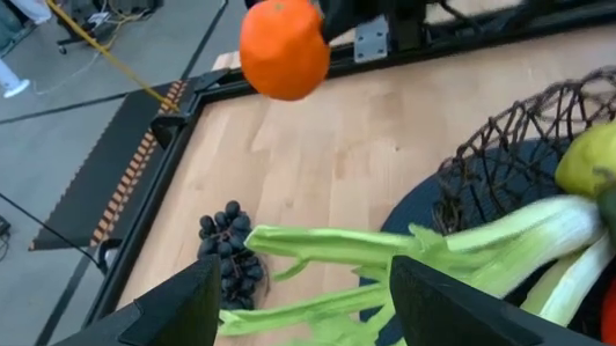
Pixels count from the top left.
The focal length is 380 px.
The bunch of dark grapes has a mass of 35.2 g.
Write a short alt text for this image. Robot gripper over a table of produce
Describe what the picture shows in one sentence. A gripper's dark fingers reach over a wooden tabletop holding a bunch of dark grapes, a leafy green stalk vegetable and a dark mesh basket, with a round orange object near the top.
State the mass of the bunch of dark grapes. The bunch of dark grapes has a mass of 35.2 g.
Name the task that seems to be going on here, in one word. Sorting
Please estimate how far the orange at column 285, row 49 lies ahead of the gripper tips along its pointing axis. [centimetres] 19.4 cm
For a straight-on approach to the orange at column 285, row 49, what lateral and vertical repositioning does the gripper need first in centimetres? Left 0.0 cm / up 7.4 cm
